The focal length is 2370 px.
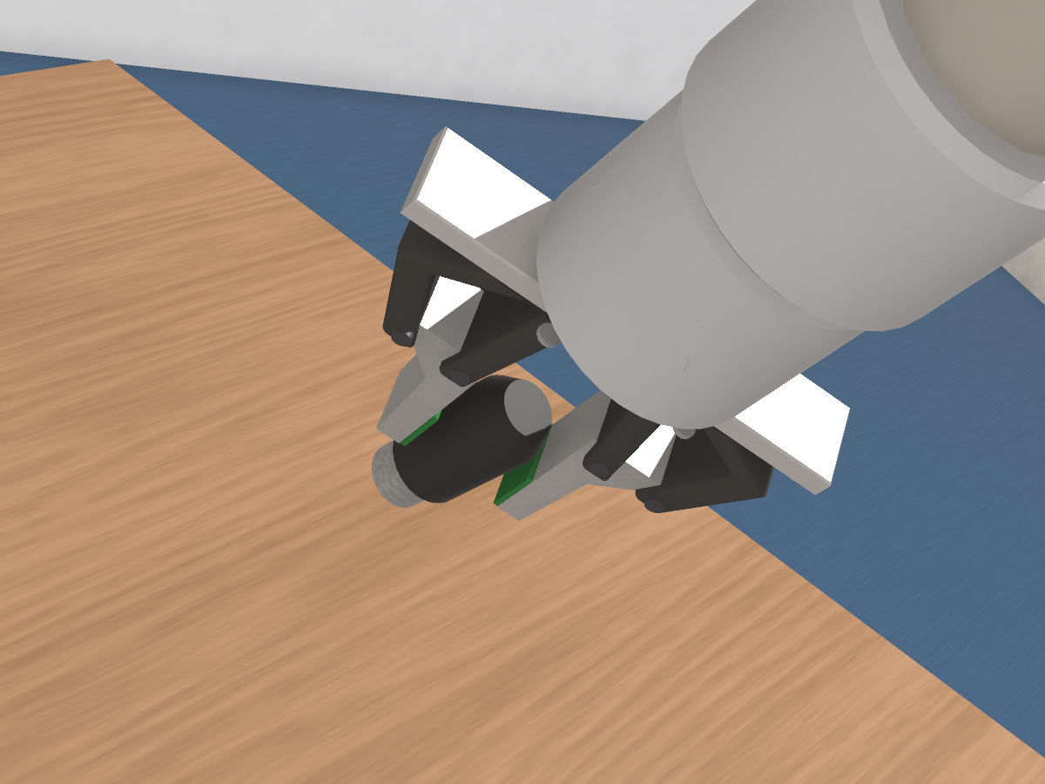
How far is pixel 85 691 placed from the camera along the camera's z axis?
590mm

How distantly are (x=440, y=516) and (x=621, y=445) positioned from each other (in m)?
0.23

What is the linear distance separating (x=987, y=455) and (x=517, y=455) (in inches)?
95.07

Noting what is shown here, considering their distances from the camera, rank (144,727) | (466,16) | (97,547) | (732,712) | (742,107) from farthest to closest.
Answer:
(466,16) > (732,712) > (97,547) > (144,727) > (742,107)

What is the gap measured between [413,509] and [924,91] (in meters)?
0.36

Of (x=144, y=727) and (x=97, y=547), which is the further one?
(x=97, y=547)

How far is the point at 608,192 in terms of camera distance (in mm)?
446

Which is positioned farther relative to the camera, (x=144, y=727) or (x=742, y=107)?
(x=144, y=727)

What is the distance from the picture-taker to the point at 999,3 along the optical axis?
0.37m

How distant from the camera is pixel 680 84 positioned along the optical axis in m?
3.30

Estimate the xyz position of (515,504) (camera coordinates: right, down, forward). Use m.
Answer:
(-0.002, 0.025, 0.529)

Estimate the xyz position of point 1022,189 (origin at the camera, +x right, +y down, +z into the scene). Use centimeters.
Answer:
(8.2, -3.3, 38.7)

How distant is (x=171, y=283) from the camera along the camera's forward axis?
77.4cm

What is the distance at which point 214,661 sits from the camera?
621mm

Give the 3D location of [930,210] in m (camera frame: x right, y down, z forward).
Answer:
(0.068, -0.030, 0.392)

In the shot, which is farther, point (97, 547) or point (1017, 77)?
point (97, 547)

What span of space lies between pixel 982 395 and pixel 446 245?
102.55 inches

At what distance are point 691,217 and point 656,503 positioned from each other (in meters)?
0.10

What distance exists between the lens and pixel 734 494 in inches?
19.71

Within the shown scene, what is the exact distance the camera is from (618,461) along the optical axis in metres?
0.50

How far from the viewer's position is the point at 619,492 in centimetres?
78.4

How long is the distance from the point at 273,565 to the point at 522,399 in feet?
0.57

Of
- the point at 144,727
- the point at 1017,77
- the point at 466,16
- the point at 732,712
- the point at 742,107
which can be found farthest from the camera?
the point at 466,16
